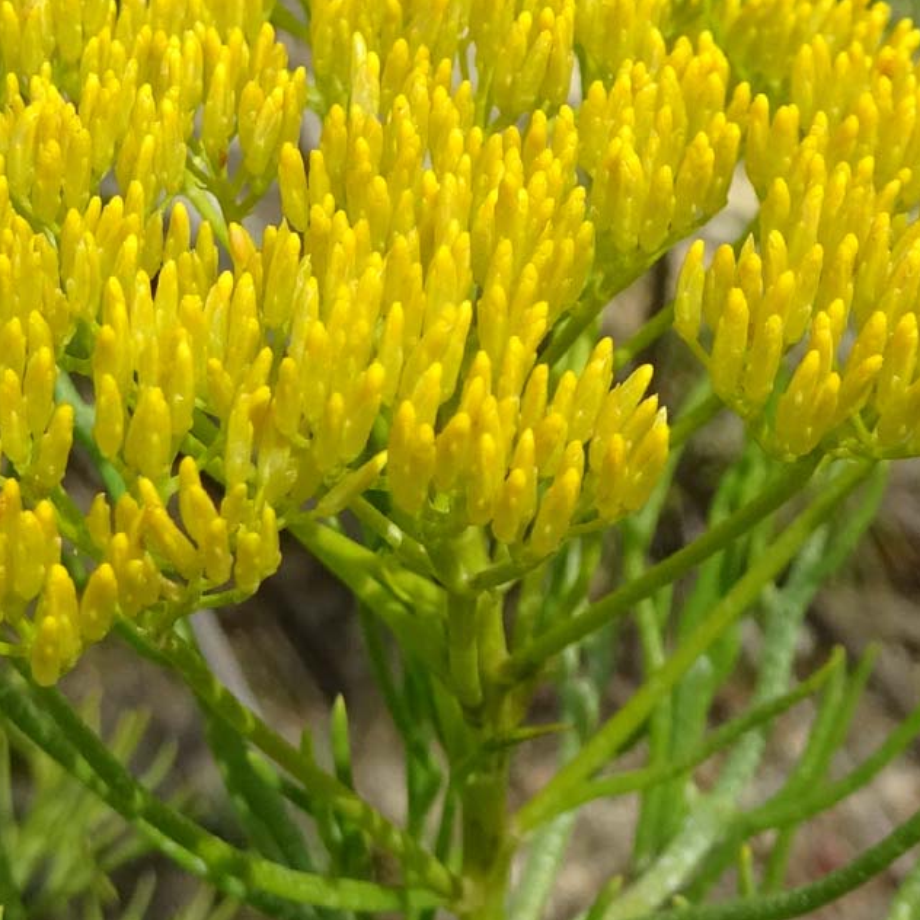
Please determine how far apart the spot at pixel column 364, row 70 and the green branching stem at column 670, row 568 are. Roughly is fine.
~4 centimetres
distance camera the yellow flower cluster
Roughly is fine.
~14 centimetres
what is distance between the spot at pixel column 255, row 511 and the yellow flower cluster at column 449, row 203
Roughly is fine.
~2 centimetres
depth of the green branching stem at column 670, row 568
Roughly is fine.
~14 centimetres
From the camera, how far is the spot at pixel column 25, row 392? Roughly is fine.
~13 centimetres
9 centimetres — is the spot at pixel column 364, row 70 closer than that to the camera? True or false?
false
